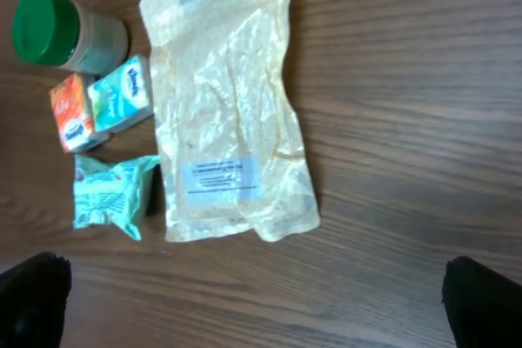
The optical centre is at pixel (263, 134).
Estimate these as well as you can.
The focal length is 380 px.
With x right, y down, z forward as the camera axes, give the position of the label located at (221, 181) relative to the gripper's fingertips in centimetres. (-3.2, 0.2, 20.2)
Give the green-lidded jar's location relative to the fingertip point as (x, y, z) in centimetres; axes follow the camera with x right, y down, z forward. (-17.1, -12.0, 24.0)
